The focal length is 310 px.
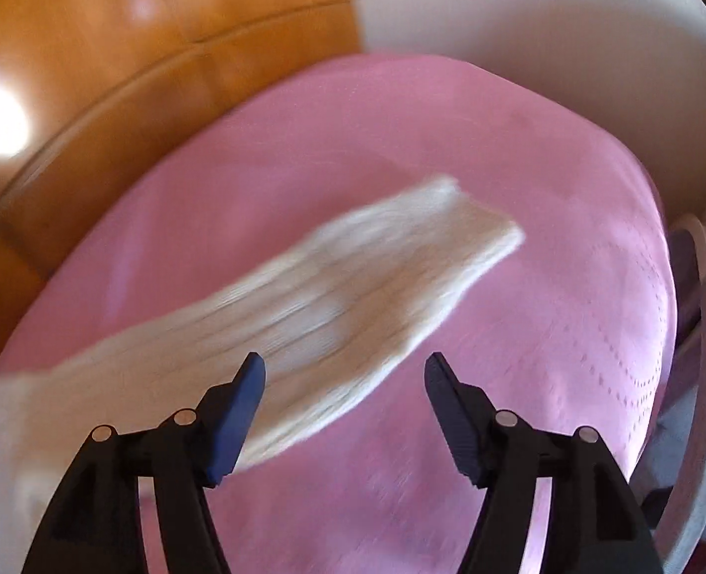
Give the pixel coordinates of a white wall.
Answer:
[541, 25]

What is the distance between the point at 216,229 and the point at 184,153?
0.180 m

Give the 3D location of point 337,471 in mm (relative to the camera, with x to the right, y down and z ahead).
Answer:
(-7, 90, 130)

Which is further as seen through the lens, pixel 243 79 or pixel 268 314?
pixel 243 79

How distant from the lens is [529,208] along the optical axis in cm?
19.1

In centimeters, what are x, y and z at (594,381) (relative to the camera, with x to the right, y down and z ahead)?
(13.6, 5.3, 12.6)

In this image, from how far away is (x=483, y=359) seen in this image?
0.479 ft

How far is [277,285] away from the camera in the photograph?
19.5 centimetres

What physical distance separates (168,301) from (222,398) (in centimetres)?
16.8

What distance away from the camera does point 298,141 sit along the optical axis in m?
0.281

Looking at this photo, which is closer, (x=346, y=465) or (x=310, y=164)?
(x=346, y=465)

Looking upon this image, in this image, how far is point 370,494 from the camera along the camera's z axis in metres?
0.123

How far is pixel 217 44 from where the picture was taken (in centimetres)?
32.0

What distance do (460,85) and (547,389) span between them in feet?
1.152

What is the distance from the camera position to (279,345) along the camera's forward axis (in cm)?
17.0

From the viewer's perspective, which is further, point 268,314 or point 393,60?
point 393,60

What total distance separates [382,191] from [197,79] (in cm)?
37.5

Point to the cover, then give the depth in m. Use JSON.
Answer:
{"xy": [541, 273], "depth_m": 0.164}

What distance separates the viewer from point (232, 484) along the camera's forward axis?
0.432ft
